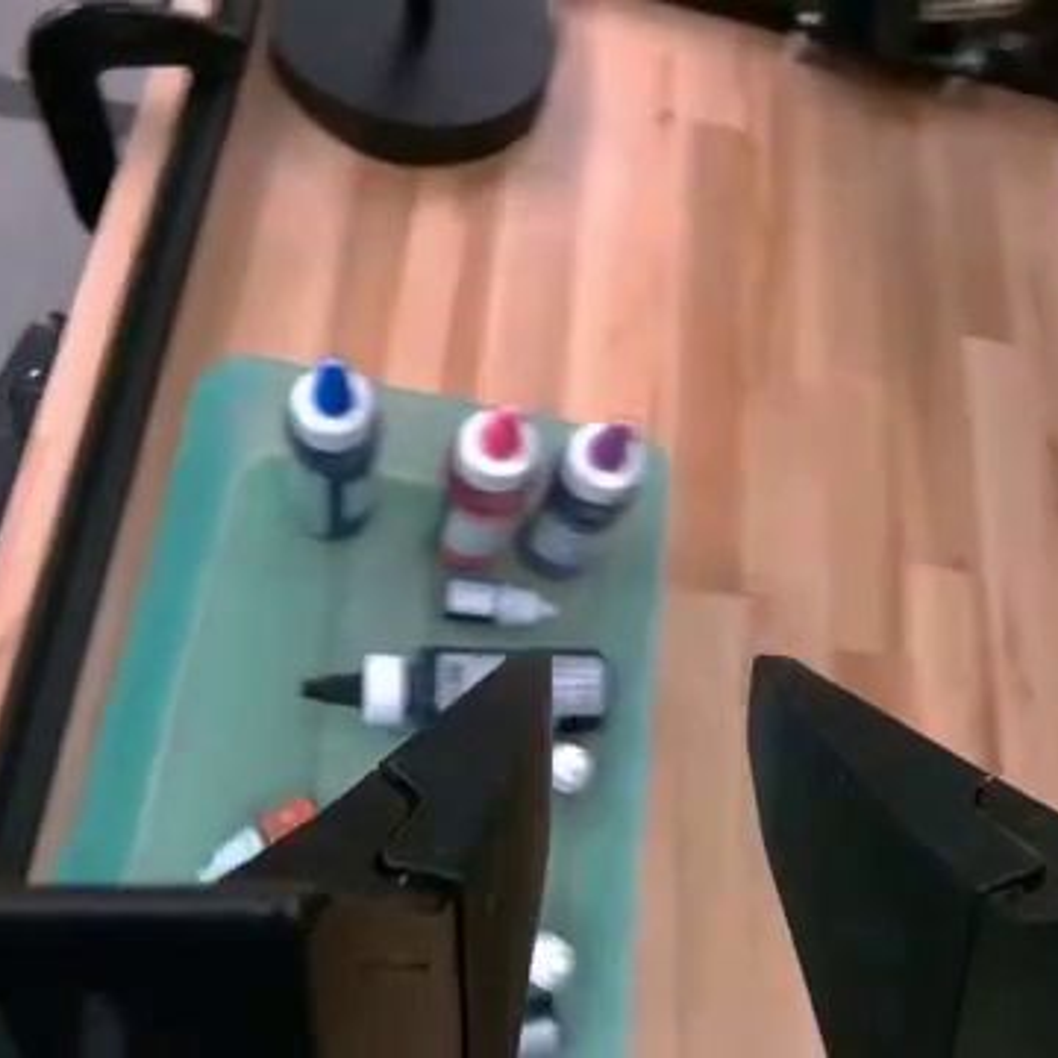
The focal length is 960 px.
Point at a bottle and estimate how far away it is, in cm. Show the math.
Position in the image: (330, 395)
Endpoints: (292, 449), (377, 449)
Size in the image = 377 - 292 = 85 px
True size: about 3.1 cm
Distance = focal length * true size / size in the image = 960 * 3.1 / 85 = 35.0 cm
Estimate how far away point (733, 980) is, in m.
0.391
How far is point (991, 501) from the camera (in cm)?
51.3
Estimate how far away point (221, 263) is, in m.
0.469
